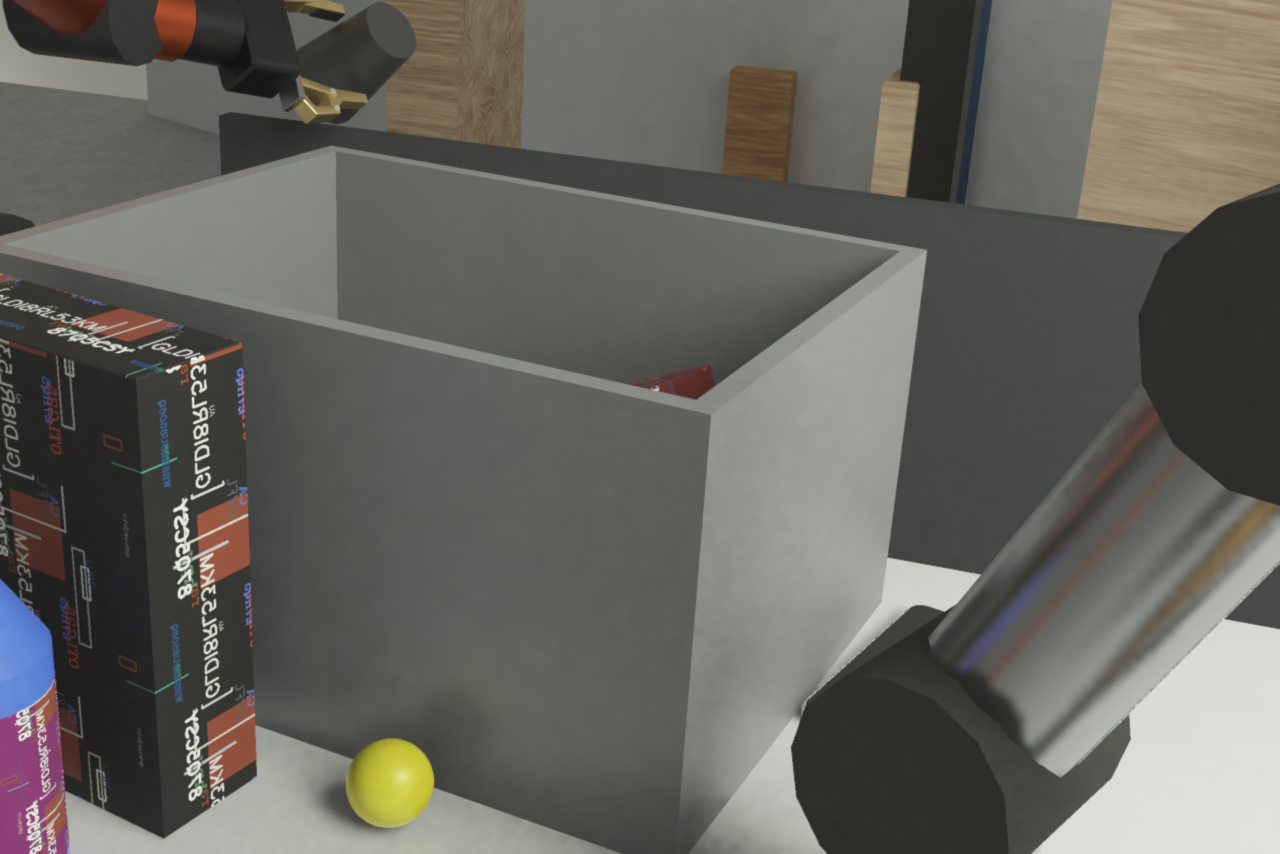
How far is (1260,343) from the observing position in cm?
44.9

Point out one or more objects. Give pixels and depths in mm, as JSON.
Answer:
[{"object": "cup", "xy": [359, 52], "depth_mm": 1306}]

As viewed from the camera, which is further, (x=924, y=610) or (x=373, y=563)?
(x=924, y=610)

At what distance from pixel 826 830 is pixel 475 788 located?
0.22 meters

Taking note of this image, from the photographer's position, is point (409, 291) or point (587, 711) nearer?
point (587, 711)

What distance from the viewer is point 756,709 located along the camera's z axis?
0.78 metres

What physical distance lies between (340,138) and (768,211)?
391 millimetres

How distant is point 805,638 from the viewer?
2.745 feet

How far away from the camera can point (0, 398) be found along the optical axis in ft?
2.25

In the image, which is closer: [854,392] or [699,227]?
[854,392]

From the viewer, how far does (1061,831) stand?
0.77 metres

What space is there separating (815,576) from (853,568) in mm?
73

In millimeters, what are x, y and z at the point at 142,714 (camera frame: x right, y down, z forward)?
(-216, 125, 701)

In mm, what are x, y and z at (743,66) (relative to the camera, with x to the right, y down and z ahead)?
(254, -884, 3957)

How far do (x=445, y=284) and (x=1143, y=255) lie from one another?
56.9 centimetres

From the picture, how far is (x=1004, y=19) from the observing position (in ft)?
11.62

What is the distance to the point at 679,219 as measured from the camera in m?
0.94

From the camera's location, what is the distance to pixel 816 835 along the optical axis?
604 mm
